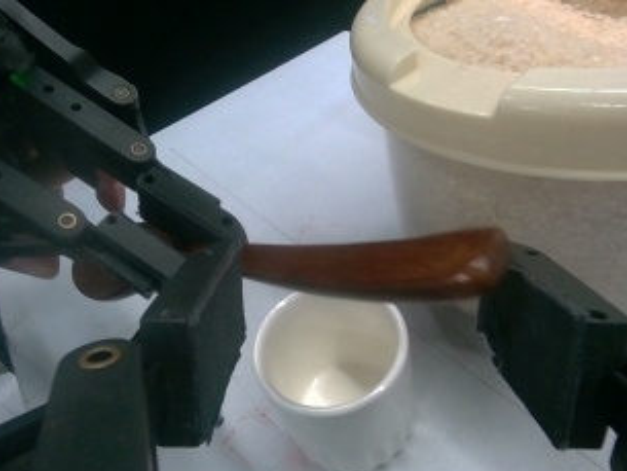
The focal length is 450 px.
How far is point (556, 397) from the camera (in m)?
0.075
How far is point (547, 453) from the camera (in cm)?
19.6
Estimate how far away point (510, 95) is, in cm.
12.8
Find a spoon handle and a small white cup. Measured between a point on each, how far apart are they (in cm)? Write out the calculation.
Spoon handle: at (445, 266), depth ≈ 8.0 cm
Small white cup: at (329, 352), depth ≈ 22.8 cm
Offset across the image ≈ 5.4 cm
Depth offset = 22.8 − 8.0 = 14.8 cm
Total distance = √(offset across the image² + depth offset²) = √(5.4² + 14.8²) = 15.8 cm
